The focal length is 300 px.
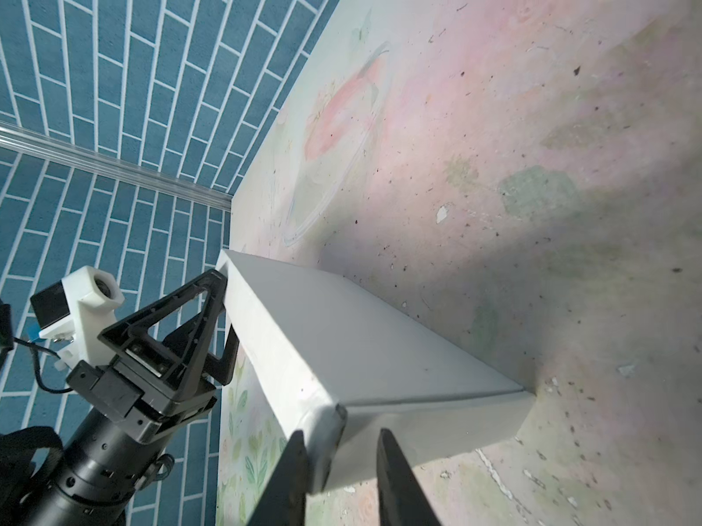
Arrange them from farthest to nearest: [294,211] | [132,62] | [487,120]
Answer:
[132,62] → [294,211] → [487,120]

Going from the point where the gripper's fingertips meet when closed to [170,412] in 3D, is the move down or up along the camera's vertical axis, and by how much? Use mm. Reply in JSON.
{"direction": "down", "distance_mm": 32}

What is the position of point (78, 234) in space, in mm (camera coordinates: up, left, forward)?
(55, 570, 598)

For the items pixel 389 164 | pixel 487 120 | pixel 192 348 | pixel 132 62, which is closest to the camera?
pixel 192 348

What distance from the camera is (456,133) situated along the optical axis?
23.9cm

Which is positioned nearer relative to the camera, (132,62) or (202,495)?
(132,62)

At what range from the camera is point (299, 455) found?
79 mm

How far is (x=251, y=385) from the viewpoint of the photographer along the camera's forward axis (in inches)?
18.66

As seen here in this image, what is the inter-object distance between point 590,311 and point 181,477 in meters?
0.702

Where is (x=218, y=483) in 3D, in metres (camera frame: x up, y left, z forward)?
(-0.384, 0.247, 0.525)

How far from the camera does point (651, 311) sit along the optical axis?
0.446ft

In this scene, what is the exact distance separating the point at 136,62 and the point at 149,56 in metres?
0.030

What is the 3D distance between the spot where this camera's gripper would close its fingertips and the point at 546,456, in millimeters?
129

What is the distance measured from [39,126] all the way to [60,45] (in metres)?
0.205

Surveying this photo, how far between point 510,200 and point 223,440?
60.4 centimetres

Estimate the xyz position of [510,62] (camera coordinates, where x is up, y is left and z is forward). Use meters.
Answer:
(0.129, -0.109, 0.215)

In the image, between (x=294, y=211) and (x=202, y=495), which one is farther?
(x=202, y=495)

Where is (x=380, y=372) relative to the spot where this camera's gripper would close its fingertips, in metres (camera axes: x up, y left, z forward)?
(0.013, -0.017, 0.027)

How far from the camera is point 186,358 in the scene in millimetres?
187

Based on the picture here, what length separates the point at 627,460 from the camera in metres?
0.132

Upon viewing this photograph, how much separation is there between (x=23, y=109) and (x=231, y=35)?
0.440 metres

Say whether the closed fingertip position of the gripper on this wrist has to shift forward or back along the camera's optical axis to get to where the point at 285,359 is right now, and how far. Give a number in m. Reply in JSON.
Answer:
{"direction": "forward", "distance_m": 0.024}

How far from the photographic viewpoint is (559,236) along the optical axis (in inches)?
6.70

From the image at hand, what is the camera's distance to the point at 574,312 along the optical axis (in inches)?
6.20

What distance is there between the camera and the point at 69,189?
2.034ft

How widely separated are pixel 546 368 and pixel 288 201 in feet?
1.341

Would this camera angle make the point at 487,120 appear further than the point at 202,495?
No
